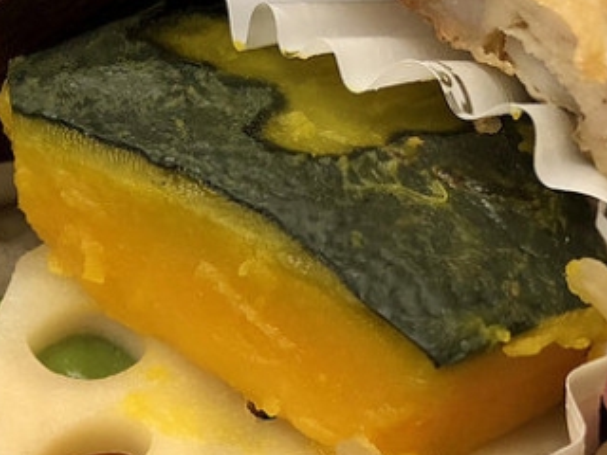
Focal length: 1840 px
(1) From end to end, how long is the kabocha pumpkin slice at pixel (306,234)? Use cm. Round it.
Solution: 5
